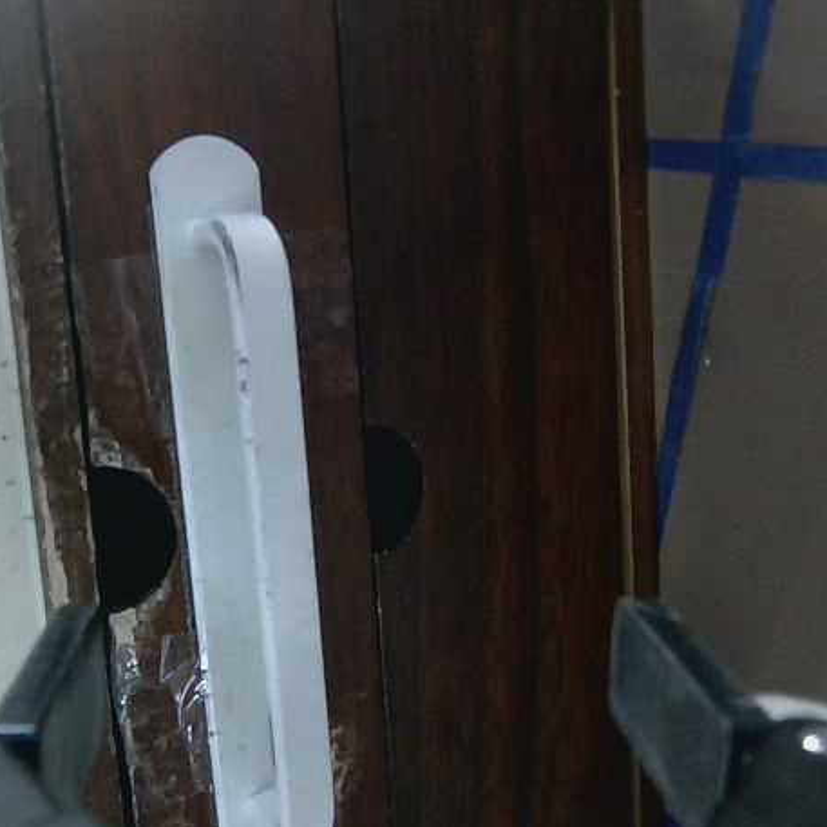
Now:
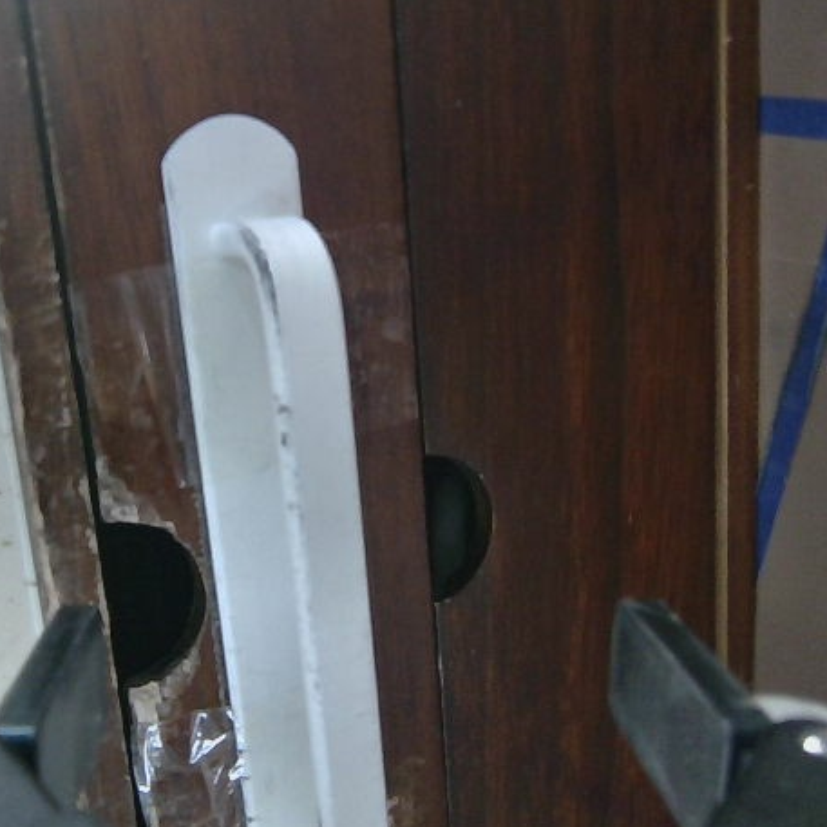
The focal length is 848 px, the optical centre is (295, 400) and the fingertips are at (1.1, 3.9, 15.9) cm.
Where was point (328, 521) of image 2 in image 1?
[281, 470]
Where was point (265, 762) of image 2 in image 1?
[225, 683]
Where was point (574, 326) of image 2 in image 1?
[492, 321]
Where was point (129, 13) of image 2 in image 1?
[127, 54]
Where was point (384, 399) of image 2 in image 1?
[330, 374]
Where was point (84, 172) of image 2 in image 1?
[86, 176]
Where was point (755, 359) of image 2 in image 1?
[649, 357]
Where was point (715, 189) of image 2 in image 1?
[611, 213]
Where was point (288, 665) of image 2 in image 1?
[246, 597]
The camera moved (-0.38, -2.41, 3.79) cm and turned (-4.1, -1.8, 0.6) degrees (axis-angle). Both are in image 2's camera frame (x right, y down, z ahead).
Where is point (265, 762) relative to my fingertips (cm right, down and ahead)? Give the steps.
In image 1: (225, 683)
Lens distortion: small
Without the rotation = (225, 683) rotated by (4.1, 1.8, -0.6) degrees = (256, 617)
Disparity in y = 617 - 762 = -145 px
Pixels from centre = 617 - 400 = 217 px
Depth = (focal length * move down - pixels from centre * move ahead) / disparity = (848 * (-2.41) - 217 * 3.79) / (-145) = (-2043.68 - 822.43) / (-145) = -2866.11 / (-145) = 19.8 cm
Right of the camera = (x - centre x) * depth / focal length = (265 - 295) * 19.8 / 848 = -0.7 cm
Down from the camera = (y - centre y) * depth / focal length = (762 - 400) * 19.8 / 848 = 8.5 cm
From the fingertips = (right, down, depth) - fingertips = (-0.7, 8.5, 19.8) - (1.1, 3.9, 15.9) = (-1.8, 4.6, 3.9) cm
Between the fingers? no
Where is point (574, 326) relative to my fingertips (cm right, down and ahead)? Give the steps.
In image 1: (492, 321)
Lens distortion: small
Without the rotation = (492, 321) rotated by (4.1, 1.8, -0.6) degrees = (521, 256)
Disparity in y = 256 - 326 = -70 px
Pixels from centre = 256 - 400 = -144 px
Depth = (focal length * move down - pixels from centre * move ahead) / disparity = (848 * (-2.41) - (-144) * 3.79) / (-70) = (-2043.68 - (-545.76)) / (-70) = -1497.92 / (-70) = 21.4 cm
Right of the camera = (x - centre x) * depth / focal length = (574 - 295) * 21.4 / 848 = 7.0 cm
Down from the camera = (y - centre y) * depth / focal length = (326 - 400) * 21.4 / 848 = -1.9 cm
From the fingertips = (right, down, depth) - fingertips = (7.0, -1.9, 21.4) - (1.1, 3.9, 15.9) = (5.9, -5.8, 5.5) cm
Between the fingers? no
